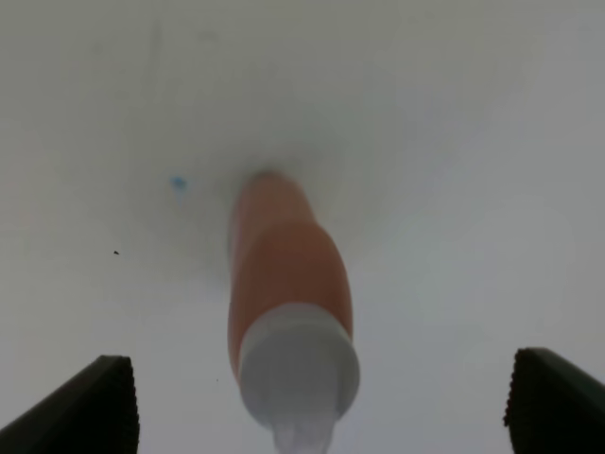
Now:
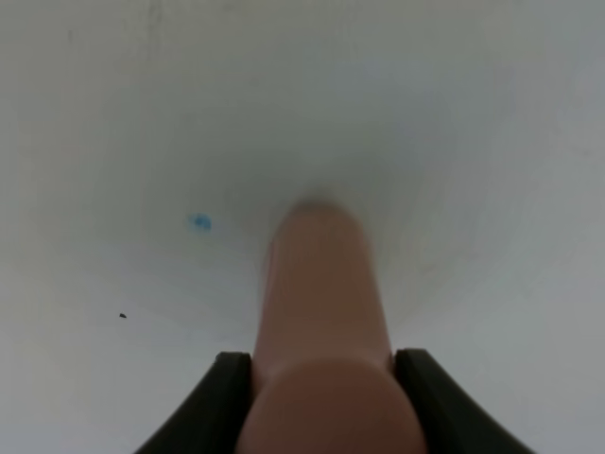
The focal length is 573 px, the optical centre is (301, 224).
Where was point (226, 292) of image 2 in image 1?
[195, 237]
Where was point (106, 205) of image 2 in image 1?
[111, 169]
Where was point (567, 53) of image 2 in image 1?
[425, 77]
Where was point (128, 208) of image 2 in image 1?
[126, 171]
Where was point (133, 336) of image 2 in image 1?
[124, 269]
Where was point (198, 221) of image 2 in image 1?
[177, 183]
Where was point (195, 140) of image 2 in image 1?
[178, 124]
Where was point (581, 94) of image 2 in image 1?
[436, 104]
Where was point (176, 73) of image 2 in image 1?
[167, 77]
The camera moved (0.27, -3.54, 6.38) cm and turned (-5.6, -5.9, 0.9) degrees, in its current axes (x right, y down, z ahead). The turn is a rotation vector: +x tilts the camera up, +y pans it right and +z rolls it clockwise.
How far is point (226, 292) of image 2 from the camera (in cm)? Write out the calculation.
Match in image 1: (195, 237)
Lens distortion: small
Without the rotation = (195, 237) rotated by (5.6, 5.9, -0.9) degrees = (255, 182)
Disparity in y = 182 - 292 = -110 px
Pixels from centre = 182 - 224 = -42 px
Depth = (focal length * move down - pixels from centre * move ahead) / disparity = (573 * (-3.54) - (-42) * 6.38) / (-110) = (-2028.42 - (-267.96)) / (-110) = -1760.46 / (-110) = 16.0 cm
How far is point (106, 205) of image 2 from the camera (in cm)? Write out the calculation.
Match in image 1: (111, 169)
Lens distortion: small
Without the rotation = (111, 169) rotated by (5.6, 5.9, -0.9) degrees = (171, 117)
Disparity in y = 117 - 205 = -88 px
Pixels from centre = 117 - 224 = -107 px
Depth = (focal length * move down - pixels from centre * move ahead) / disparity = (573 * (-3.54) - (-107) * 6.38) / (-88) = (-2028.42 - (-682.66)) / (-88) = -1345.76 / (-88) = 15.3 cm
